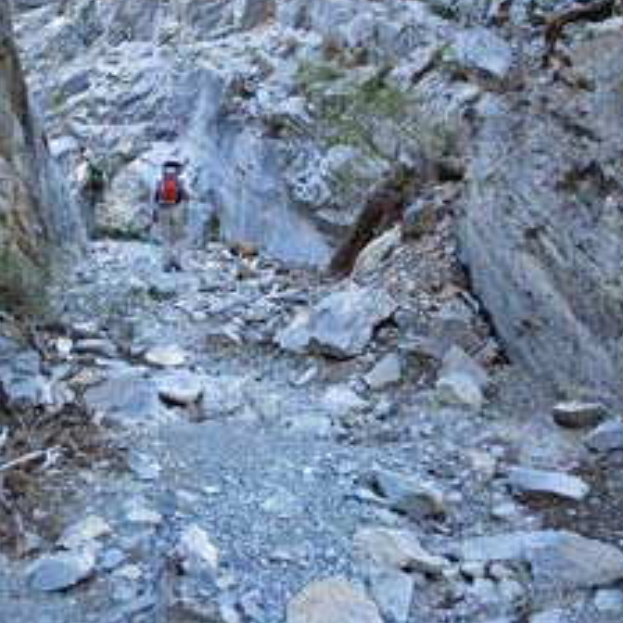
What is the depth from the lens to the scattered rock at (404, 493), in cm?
403.3
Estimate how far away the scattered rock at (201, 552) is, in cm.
355.7
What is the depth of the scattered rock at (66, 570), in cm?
329.5
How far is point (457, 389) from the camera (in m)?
5.047
